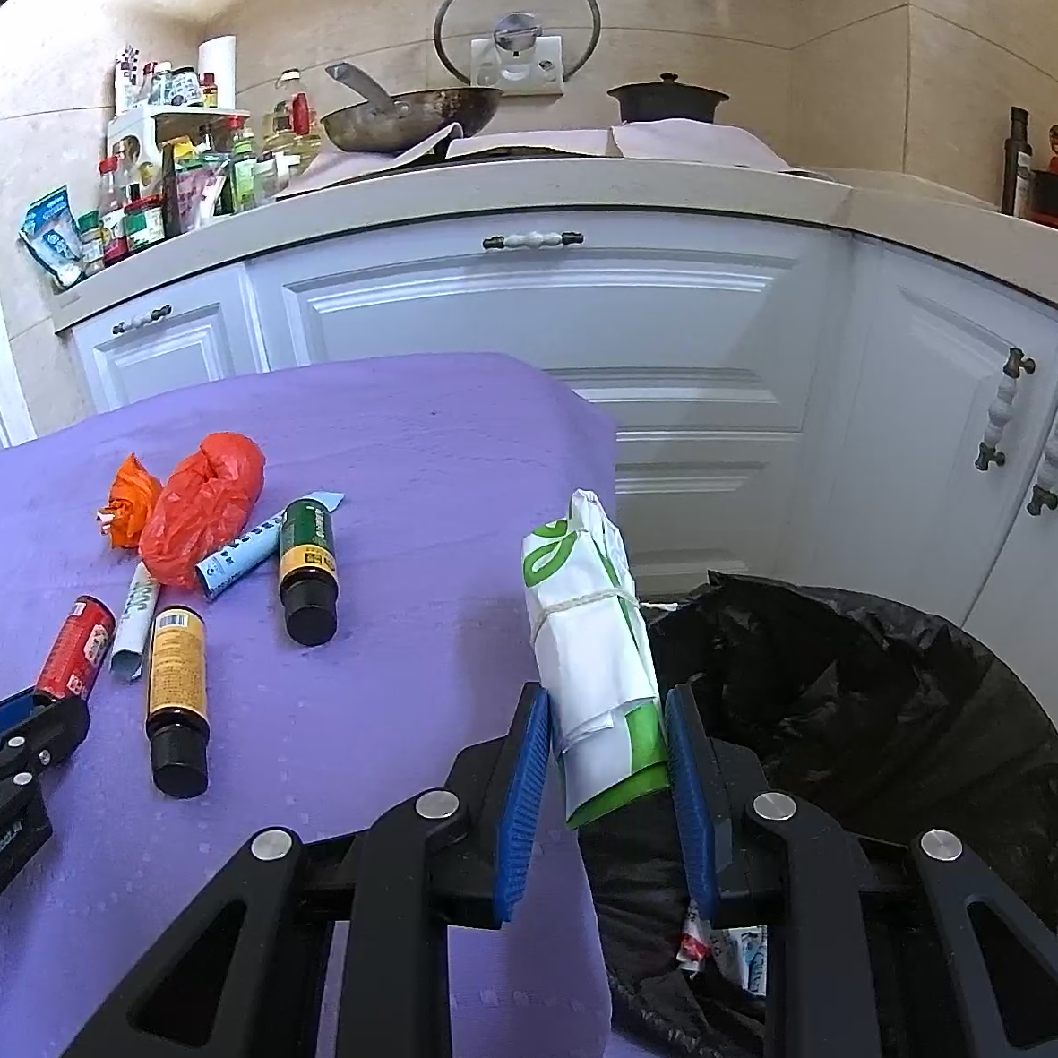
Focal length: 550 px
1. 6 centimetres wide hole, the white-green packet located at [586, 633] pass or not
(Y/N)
Y
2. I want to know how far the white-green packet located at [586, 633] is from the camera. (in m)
0.122 metres
